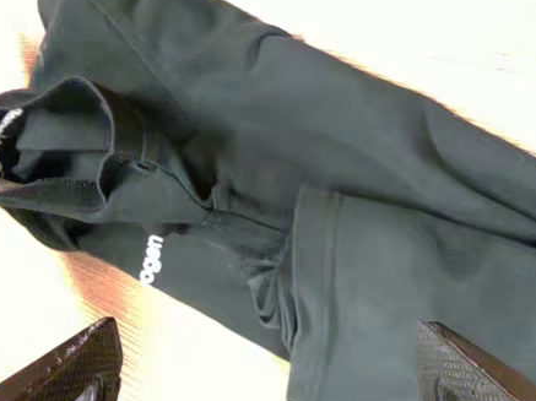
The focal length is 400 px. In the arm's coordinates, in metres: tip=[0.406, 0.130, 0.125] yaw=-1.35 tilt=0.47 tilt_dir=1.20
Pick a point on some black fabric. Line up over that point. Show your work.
Black fabric: pixel (355, 218)
Going straight down, the gripper lands at: (358, 236)
Gap right in the picture ≈ -0.002 m
Gap up in the picture ≈ 0.008 m
Picture right, in the arm's axes = (cos(yaw), sin(yaw)) = (cos(-1.35), sin(-1.35)) = (0.219, -0.976)
Picture up, in the arm's axes = (-sin(yaw), cos(yaw)) = (0.976, 0.219)
Move = gap right × picture right + gap up × picture up = -0.002 × (0.219, -0.976) + 0.008 × (0.976, 0.219) = (0.007, 0.004) m
Goal = tip + move = (0.406, 0.130) + (0.007, 0.004) = (0.413, 0.134) m
Length of the move = √(0.007² + 0.004²) = 0.008 m
Lined up before the move (within 0.02 m)? 0.008 < 0.02, so yes
